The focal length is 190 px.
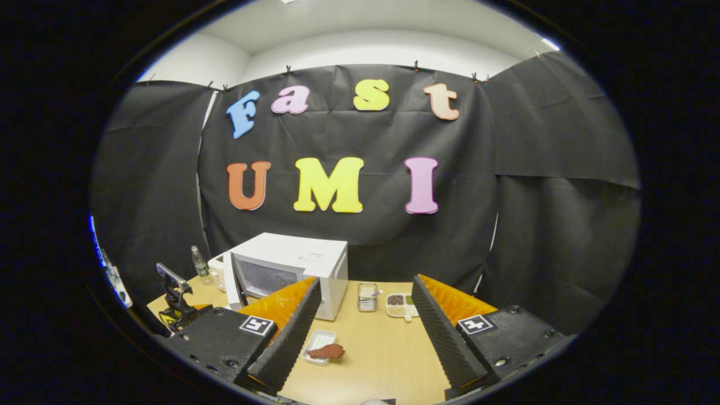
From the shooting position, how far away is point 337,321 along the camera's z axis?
53.1 centimetres

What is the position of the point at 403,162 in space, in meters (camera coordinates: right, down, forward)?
(0.219, -0.230, 0.897)

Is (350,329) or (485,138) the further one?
(485,138)

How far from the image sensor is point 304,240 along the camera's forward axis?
0.756m

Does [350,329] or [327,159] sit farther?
[327,159]

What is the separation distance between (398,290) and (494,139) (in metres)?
1.054

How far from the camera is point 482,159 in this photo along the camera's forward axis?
0.819 meters

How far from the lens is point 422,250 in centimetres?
91.1

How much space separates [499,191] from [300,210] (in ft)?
3.580

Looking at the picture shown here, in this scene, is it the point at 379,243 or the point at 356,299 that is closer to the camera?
the point at 356,299

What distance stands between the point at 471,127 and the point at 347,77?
79.8 centimetres

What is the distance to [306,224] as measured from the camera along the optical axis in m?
0.952

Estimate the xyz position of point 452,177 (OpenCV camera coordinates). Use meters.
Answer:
(0.476, -0.149, 0.861)

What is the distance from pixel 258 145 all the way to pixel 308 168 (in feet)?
1.220

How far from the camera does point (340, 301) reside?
63.4 centimetres

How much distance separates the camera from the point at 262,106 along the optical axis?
0.898m

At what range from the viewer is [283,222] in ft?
3.118

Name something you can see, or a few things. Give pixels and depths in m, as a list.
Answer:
- white tray [317,340]: 0.410 m
- microwave [288,269]: 0.516 m
